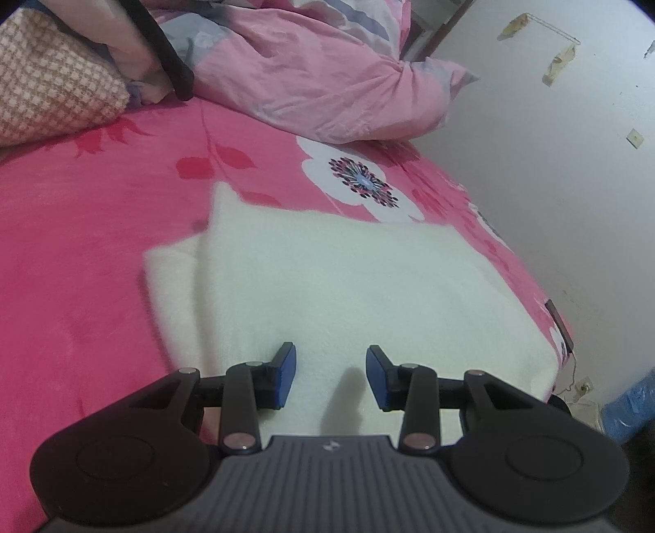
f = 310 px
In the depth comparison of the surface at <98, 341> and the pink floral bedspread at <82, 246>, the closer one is the surface at <98, 341>.
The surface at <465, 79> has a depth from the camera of 76 centimetres.
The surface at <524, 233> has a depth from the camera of 137 centimetres.
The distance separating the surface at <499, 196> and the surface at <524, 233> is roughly 25 centimetres.
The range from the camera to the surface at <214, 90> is 38 centimetres.
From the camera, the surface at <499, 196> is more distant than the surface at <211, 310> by 130 centimetres.
